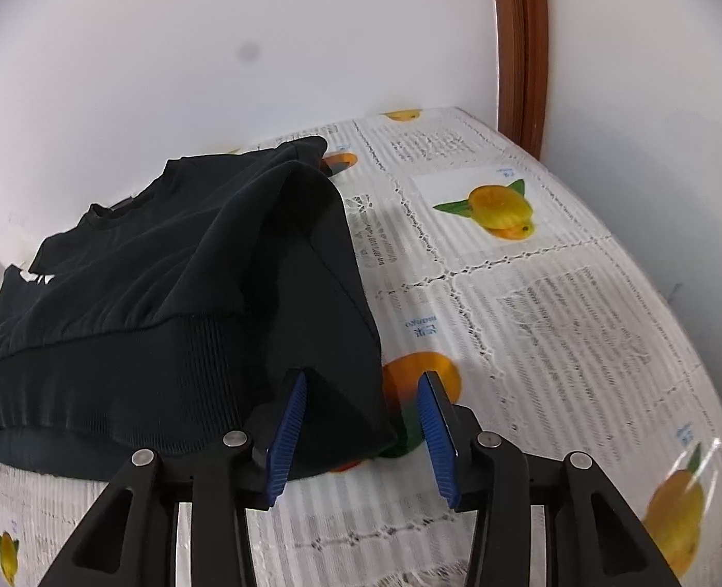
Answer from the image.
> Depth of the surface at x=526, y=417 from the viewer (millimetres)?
Looks like 120 millimetres.
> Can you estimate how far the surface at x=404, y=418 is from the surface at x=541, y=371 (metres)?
Just about 0.070 metres.
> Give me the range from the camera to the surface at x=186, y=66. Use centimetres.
Its depth is about 25.8 centimetres.
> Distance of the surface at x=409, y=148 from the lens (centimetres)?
Close to 28.5 centimetres.
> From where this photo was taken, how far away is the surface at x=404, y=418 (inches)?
It's roughly 5.1 inches from the lens.
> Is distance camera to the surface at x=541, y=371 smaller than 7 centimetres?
no
